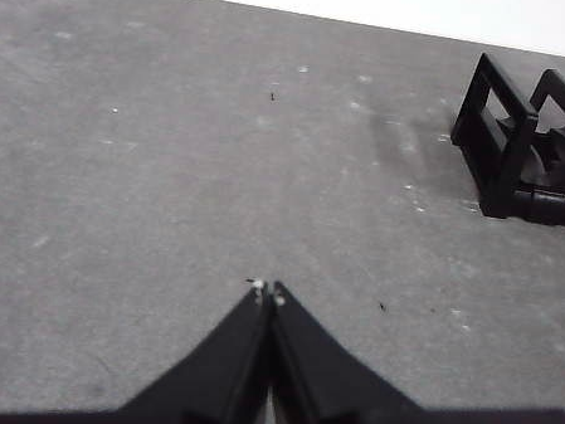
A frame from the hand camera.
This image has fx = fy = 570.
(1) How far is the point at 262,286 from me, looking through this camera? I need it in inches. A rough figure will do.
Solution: 5 in
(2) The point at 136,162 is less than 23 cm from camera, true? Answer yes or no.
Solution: no
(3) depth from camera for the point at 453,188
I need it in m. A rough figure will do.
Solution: 0.44 m
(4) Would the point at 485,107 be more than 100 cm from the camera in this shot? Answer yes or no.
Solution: no
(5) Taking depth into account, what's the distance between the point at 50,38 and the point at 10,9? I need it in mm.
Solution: 87 mm
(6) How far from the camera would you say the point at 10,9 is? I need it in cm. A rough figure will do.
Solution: 58 cm
